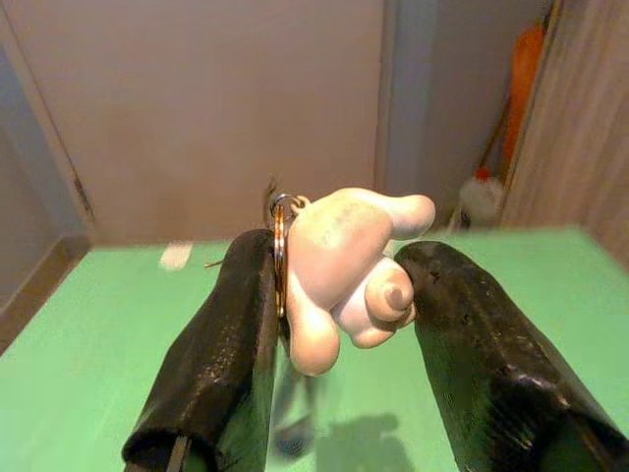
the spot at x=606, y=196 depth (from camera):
62 centimeters
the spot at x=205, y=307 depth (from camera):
7 centimeters
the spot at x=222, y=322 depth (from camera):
6 centimeters
